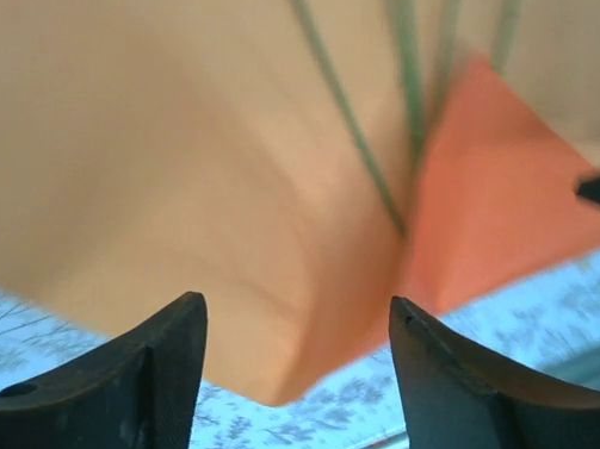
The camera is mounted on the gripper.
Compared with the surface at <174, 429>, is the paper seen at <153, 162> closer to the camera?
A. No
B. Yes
A
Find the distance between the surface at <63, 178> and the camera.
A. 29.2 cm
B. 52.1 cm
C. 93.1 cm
A
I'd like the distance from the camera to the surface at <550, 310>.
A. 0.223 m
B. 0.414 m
B
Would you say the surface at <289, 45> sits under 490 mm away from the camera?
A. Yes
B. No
A
